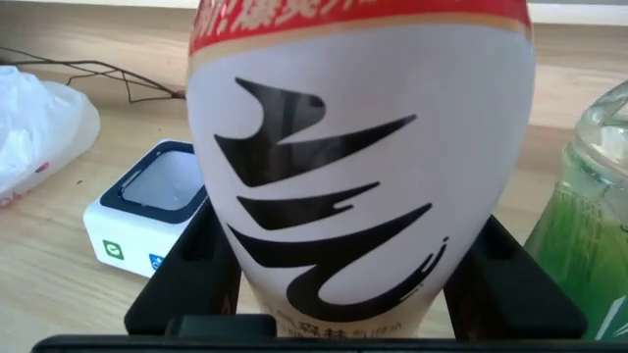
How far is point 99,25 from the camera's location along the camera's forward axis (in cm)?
62.5

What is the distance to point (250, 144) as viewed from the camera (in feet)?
0.20

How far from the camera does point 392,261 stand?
2.69 inches

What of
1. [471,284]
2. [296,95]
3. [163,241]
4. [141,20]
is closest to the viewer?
[296,95]

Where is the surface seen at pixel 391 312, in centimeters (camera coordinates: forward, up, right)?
(7.8, -3.4, 1.9)

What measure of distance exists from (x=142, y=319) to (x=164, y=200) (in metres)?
0.21

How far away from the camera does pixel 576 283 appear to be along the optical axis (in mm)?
139

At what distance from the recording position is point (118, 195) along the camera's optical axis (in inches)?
10.37

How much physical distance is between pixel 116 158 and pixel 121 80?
310mm

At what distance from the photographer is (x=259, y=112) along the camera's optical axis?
5.7 cm

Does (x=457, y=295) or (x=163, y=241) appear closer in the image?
(x=457, y=295)

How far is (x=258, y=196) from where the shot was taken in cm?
6.5

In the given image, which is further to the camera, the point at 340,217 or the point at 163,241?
the point at 163,241

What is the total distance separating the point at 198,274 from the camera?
0.245 ft

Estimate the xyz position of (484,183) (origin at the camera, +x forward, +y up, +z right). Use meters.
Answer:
(0.065, -0.002, 0.035)

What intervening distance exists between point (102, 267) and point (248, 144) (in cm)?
30.1

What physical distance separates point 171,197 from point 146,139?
0.849ft

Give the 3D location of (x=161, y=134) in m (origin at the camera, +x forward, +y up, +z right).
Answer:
(0.484, 0.061, -0.231)

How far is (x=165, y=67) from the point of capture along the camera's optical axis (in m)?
0.64

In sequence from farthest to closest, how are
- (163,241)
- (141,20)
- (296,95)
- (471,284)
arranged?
(141,20)
(163,241)
(471,284)
(296,95)

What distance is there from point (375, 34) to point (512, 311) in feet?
0.20

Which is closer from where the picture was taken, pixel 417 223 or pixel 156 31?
pixel 417 223

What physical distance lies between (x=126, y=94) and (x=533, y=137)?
2.305 ft
